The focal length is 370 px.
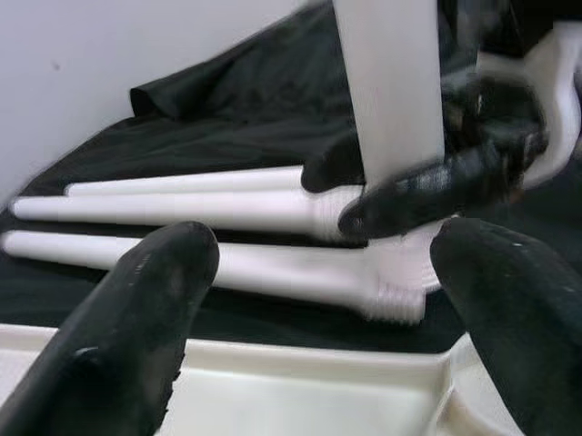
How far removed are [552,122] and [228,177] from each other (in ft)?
0.923

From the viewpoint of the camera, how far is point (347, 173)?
0.190 m

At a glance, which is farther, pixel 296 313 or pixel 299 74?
pixel 299 74

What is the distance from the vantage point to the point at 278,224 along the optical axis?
12.14 inches

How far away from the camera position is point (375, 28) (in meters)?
0.134

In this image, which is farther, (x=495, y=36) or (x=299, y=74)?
(x=299, y=74)

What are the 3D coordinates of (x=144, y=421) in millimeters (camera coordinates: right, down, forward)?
(-25, 35, 62)

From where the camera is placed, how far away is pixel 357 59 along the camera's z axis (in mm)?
143

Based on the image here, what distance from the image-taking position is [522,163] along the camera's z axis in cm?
16.1

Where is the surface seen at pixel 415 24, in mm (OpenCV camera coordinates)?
(44, -69, 134)

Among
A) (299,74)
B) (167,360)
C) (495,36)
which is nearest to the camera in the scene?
(167,360)

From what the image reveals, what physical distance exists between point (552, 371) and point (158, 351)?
0.066 m

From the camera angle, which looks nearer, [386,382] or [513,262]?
[513,262]

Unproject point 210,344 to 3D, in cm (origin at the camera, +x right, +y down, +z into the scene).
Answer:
(-5.2, 7.9, 22.9)

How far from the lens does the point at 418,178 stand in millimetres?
152

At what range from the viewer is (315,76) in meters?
0.575

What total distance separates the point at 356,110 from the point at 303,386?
15.3 cm

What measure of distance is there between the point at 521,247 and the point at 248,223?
26.1 cm

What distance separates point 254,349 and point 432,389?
100mm

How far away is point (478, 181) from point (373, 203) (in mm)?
46

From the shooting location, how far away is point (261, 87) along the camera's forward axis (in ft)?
1.952

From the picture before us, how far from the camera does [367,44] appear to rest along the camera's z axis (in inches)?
5.43

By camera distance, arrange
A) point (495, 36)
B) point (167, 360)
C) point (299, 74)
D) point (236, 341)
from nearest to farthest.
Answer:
point (167, 360) → point (495, 36) → point (236, 341) → point (299, 74)
